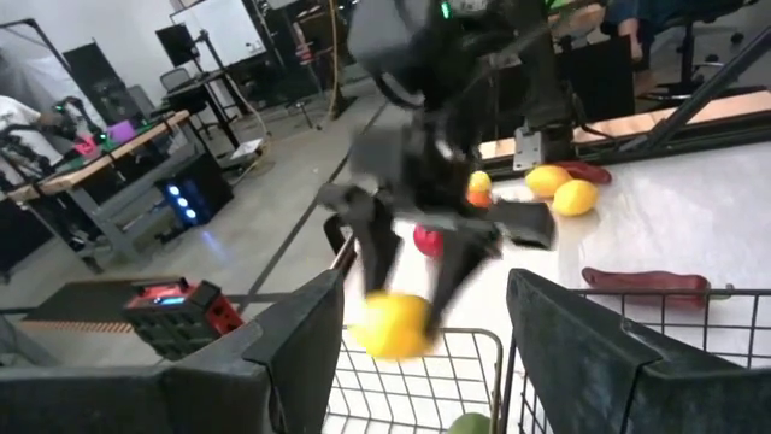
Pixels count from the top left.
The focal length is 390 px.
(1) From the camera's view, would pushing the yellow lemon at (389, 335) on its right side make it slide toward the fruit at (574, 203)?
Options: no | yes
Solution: no
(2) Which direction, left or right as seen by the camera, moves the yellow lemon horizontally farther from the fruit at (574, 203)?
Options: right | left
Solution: left
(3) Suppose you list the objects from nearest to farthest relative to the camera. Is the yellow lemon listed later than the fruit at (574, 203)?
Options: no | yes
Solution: no
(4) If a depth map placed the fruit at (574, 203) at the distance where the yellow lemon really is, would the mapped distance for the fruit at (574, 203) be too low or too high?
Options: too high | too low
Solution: too low
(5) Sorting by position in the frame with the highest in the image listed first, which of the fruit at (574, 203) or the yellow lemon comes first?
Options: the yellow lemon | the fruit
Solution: the fruit
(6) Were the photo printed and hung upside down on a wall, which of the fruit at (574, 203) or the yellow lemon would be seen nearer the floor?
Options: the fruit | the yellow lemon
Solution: the fruit
